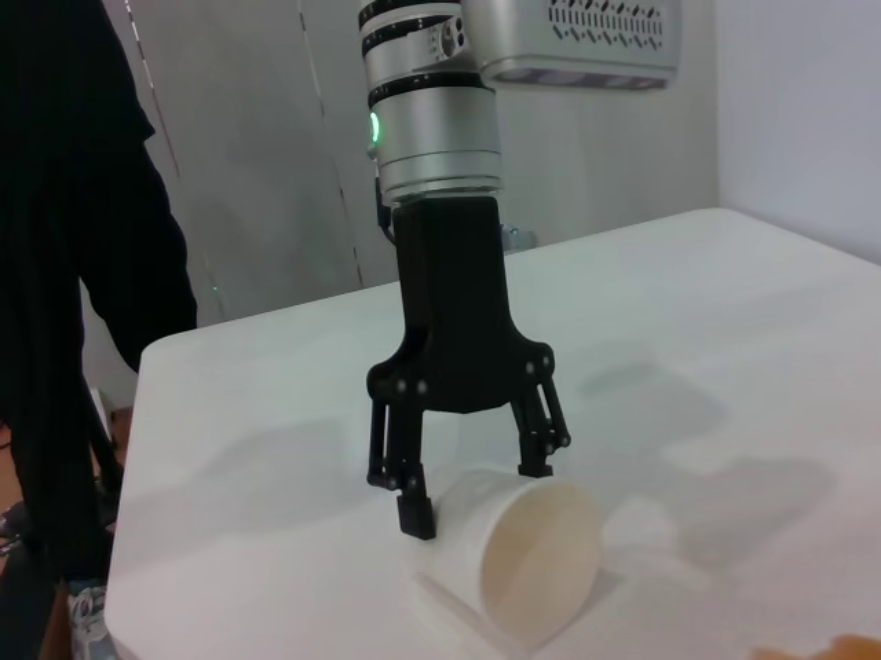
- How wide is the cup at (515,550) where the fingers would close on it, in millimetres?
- 82 millimetres.
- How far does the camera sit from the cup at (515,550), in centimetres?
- 35.4 centimetres.
